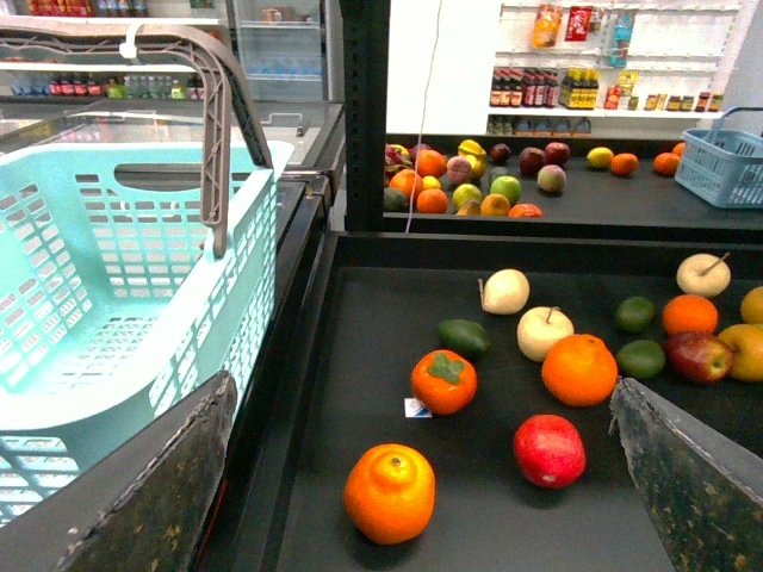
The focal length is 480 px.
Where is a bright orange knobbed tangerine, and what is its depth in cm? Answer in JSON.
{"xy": [389, 493], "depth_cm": 45.2}
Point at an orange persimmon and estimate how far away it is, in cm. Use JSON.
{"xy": [444, 381], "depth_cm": 61.3}
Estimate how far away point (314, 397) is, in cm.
66.1
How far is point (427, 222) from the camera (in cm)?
102.9
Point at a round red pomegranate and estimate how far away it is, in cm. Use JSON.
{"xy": [549, 451], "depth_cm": 51.7}
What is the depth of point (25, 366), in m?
0.433
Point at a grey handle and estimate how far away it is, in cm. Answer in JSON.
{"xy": [216, 143], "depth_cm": 26.5}
